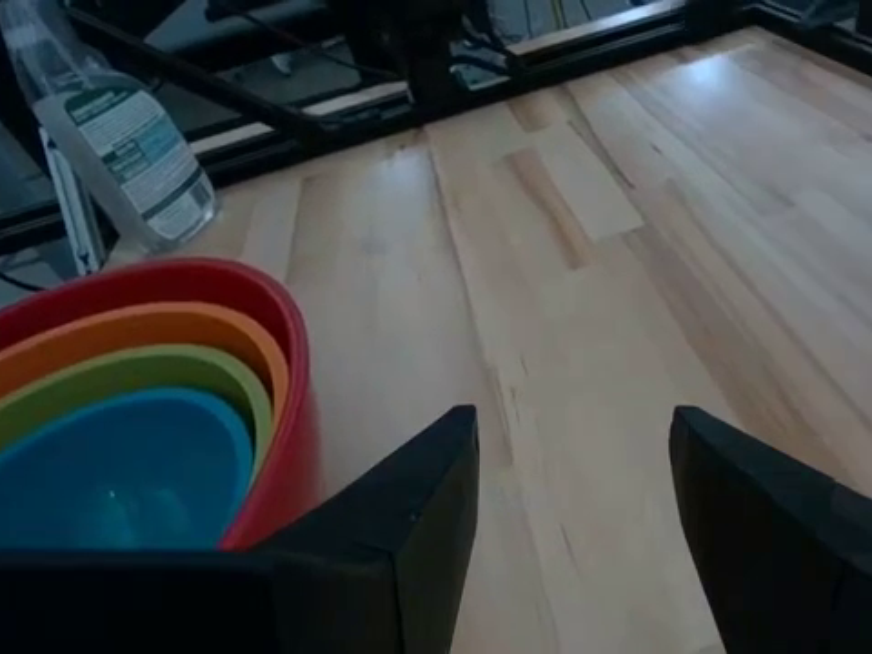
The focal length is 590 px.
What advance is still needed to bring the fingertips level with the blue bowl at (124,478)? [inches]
~5.2 in
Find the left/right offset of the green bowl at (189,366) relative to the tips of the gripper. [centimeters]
Left 15.9 cm
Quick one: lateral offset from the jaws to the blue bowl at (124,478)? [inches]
Left 7.5 in
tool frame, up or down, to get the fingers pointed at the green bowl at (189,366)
Down
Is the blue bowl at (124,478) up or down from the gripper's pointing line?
Down
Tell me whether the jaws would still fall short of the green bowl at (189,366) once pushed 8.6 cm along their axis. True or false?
True
